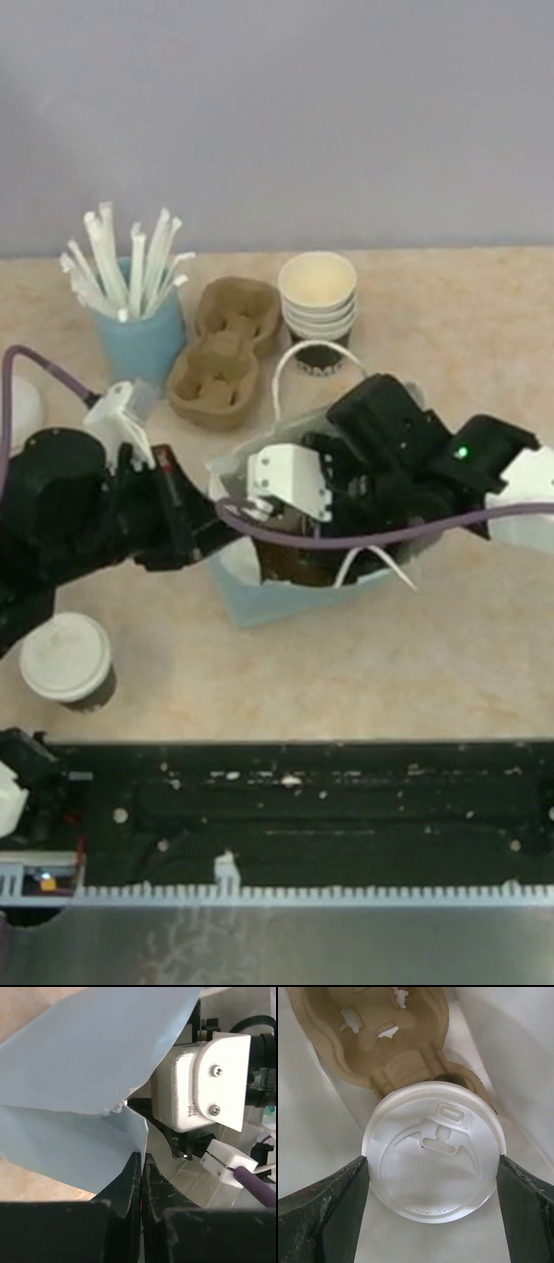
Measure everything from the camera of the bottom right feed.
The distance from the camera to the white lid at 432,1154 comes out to 0.140 m.
